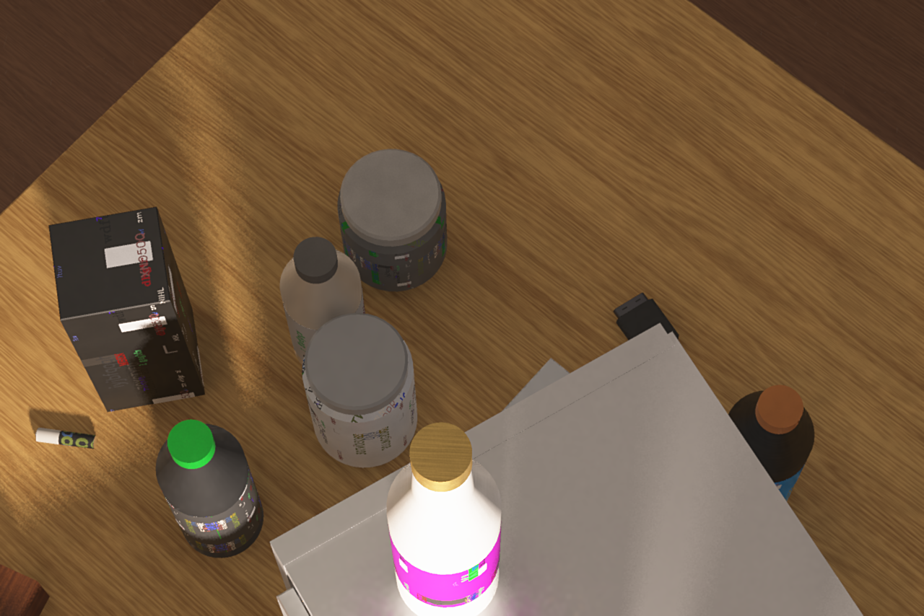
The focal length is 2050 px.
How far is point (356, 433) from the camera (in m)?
1.450
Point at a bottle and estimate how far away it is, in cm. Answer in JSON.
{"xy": [445, 526], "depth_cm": 103.4}
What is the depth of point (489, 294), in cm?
158.1
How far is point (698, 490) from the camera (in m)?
1.215
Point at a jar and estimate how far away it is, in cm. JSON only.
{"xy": [360, 389], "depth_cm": 141.4}
